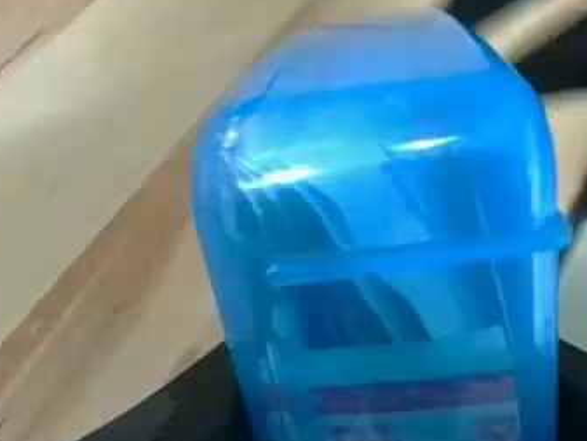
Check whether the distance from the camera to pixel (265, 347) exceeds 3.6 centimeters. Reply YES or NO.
YES

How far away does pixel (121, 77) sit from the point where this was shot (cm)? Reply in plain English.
Depth: 17.5 centimeters.

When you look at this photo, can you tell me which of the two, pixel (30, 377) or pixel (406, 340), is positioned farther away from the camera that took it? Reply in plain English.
Pixel (30, 377) is deeper.

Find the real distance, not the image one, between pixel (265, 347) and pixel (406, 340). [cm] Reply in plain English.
Estimated: 1.7 centimeters.

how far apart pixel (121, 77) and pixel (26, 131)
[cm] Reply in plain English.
Just about 3.1 centimeters.

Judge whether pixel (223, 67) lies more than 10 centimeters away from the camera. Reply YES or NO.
YES

